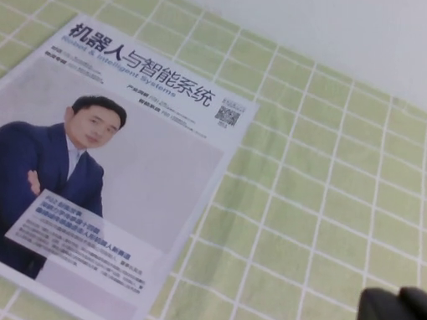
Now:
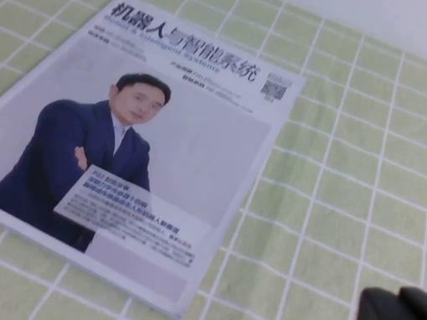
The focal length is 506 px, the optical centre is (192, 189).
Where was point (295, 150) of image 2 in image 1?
[247, 176]
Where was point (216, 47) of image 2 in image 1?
[173, 71]
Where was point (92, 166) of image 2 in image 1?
[45, 190]
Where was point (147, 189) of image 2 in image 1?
[100, 215]
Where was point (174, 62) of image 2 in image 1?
[131, 85]
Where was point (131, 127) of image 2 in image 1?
[85, 151]
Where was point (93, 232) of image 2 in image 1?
[44, 258]
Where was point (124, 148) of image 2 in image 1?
[78, 173]
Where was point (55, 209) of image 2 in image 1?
[6, 235]
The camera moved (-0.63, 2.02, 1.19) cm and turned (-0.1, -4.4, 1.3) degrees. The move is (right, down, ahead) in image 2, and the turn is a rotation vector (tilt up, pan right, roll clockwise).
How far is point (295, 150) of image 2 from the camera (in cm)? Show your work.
In image 1: (247, 176)
Lens distortion: small
Corrected for the turn = (247, 176) rotated by (0.1, 4.4, -1.3) degrees = (286, 173)
Shift in y = 173 - 150 = 23 px
Pixels from centre = 173 - 189 = -16 px
Depth = (focal length × move down - pixels from centre × move ahead) / shift = (506 × 2.02 - (-16) × 1.19) / 23 = (1022.12 - (-19.04)) / 23 = 1041.16 / 23 = 45.3 cm
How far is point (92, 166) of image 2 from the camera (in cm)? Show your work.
In image 1: (45, 190)
Lens distortion: small
Corrected for the turn = (45, 190) rotated by (0.1, 4.4, -1.3) degrees = (86, 192)
Shift in y = 192 - 166 = 26 px
Pixels from centre = 192 - 189 = 3 px
Depth = (focal length × move down - pixels from centre × move ahead) / shift = (506 × 2.02 - 3 × 1.19) / 26 = (1022.12 - 3.57) / 26 = 1018.55 / 26 = 39.2 cm
